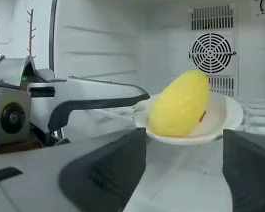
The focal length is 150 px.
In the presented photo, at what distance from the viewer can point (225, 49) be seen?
228mm

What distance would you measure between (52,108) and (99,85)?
4.6cm

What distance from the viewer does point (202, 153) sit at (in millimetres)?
334

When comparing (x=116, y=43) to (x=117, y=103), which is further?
(x=116, y=43)

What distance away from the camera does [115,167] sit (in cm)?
9.5

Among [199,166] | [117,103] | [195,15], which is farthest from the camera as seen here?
[199,166]

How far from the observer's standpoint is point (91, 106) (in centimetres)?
14.0

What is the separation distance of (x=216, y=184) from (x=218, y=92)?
184 millimetres

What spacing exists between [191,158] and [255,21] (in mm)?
329

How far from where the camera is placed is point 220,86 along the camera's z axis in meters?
0.261

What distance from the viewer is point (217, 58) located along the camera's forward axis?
24.2 centimetres

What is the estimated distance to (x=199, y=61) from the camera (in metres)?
0.270

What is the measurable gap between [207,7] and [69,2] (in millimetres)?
256

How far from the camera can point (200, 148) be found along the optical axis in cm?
33.8

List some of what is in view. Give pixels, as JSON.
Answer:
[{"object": "small white plate", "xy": [229, 116]}, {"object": "corn", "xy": [179, 103]}]

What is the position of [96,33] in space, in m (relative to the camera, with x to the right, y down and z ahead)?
(-0.071, -0.125, 0.260)

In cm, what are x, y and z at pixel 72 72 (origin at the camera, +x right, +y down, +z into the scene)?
(-9.9, -4.9, 24.9)

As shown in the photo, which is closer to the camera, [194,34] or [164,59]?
[194,34]
